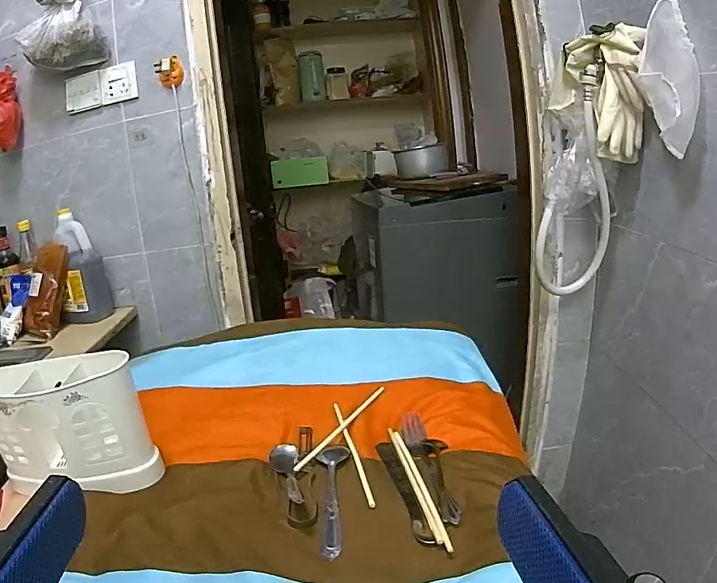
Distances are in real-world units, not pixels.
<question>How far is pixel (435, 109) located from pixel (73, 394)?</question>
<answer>2.09 m</answer>
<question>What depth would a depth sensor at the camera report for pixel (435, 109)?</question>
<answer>2.13 m</answer>
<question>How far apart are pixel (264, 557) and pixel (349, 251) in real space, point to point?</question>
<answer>1.69 m</answer>
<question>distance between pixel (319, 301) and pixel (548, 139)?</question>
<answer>1.22 m</answer>
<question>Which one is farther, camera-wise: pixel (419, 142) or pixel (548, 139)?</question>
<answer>Pixel (419, 142)</answer>
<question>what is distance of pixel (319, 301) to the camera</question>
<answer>1.99 m</answer>
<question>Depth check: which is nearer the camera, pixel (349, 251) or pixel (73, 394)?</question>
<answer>Pixel (73, 394)</answer>
